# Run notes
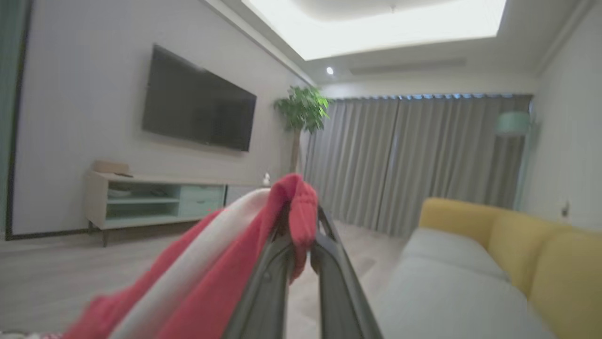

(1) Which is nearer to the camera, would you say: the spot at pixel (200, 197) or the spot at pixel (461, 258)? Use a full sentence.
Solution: Between the spot at pixel (200, 197) and the spot at pixel (461, 258), the one closer to the camera is the spot at pixel (461, 258).
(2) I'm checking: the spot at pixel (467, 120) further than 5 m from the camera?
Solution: nope
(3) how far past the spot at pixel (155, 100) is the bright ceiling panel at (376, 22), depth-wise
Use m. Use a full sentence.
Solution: The bright ceiling panel at (376, 22) is farther from the camera than the spot at pixel (155, 100) by 0.30 m.
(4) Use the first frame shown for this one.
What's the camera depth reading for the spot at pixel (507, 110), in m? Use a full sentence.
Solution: As far as I can tell, the spot at pixel (507, 110) is 2.77 m from the camera.
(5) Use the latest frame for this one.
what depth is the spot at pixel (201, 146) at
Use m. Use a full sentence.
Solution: The camera is separated from the spot at pixel (201, 146) by 2.44 m.
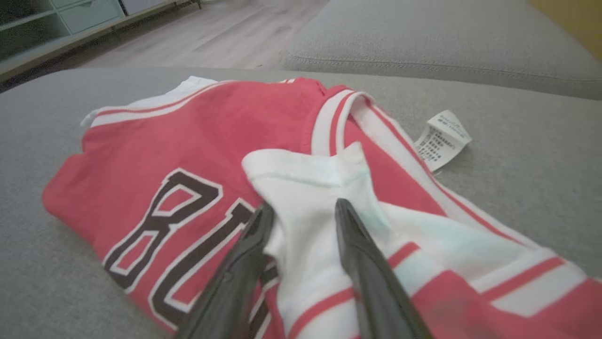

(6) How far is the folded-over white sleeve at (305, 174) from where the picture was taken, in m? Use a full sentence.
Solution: The folded-over white sleeve at (305, 174) sits 0.11 m from the camera.
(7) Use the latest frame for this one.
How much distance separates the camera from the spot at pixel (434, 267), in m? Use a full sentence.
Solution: Seen from the camera, the spot at pixel (434, 267) lies at a depth of 0.08 m.
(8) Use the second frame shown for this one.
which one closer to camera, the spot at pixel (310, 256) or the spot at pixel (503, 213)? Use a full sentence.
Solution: When the spot at pixel (310, 256) and the spot at pixel (503, 213) are compared by distance to the camera, the closer is the spot at pixel (310, 256).
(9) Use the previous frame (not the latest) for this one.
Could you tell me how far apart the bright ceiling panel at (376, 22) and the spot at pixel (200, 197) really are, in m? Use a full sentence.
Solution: The spot at pixel (200, 197) lies at a distance from the bright ceiling panel at (376, 22) of about 2.41 m.
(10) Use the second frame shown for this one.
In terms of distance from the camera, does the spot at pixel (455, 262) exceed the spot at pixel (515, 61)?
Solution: nope
